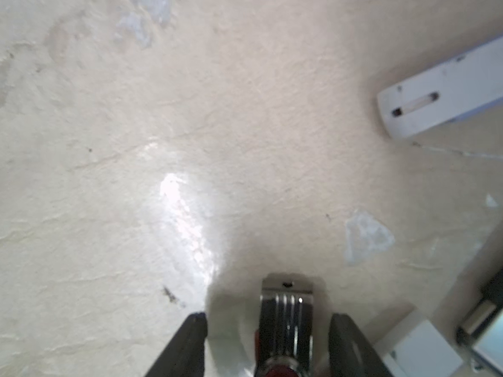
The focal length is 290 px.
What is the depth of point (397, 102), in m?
0.090
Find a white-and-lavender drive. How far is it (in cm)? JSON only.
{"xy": [484, 75], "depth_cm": 8.7}
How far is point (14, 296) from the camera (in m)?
0.110
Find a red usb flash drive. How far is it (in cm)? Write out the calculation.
Location: (287, 354)
Edge pixels: (255, 351), (312, 351)
Apparent size = 312 − 255 = 57 px
Actual size ≈ 1.8 cm
Distance = focal length × actual size ÷ apparent size = 290 × 1.8 ÷ 57 = 9.2 cm
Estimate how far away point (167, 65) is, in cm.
10.3
